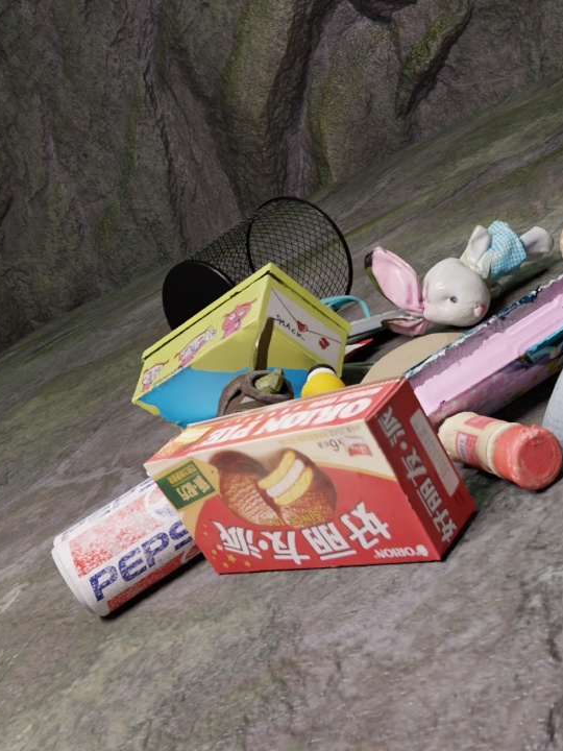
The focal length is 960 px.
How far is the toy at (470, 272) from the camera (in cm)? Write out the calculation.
Edge pixels: (371, 279), (553, 240)
Actual size ≈ 20.0 cm
Apparent size = sqrt((553 - 371)^2 + (279 - 240)^2) = 186 px
Depth = focal length * actual size / apparent size = 960 * 20.0 / 186 = 103.2 cm
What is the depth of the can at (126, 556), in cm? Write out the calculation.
Edge pixels: (65, 583), (175, 510)
Actual size ≈ 11.2 cm
Apparent size = sqrt((175 - 65)^2 + (583 - 510)^2) = 132 px
Depth = focal length * actual size / apparent size = 960 * 11.2 / 132 = 81.5 cm
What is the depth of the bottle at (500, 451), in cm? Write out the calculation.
Edge pixels: (441, 423), (560, 471)
Actual size ≈ 9.1 cm
Apparent size = sqrt((560 - 441)^2 + (471 - 423)^2) = 128 px
Depth = focal length * actual size / apparent size = 960 * 9.1 / 128 = 68.2 cm
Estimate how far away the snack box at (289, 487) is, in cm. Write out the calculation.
Edge pixels: (181, 522), (452, 460)
Actual size ≈ 20.2 cm
Apparent size = sqrt((452 - 181)^2 + (522 - 460)^2) = 278 px
Depth = focal length * actual size / apparent size = 960 * 20.2 / 278 = 69.8 cm
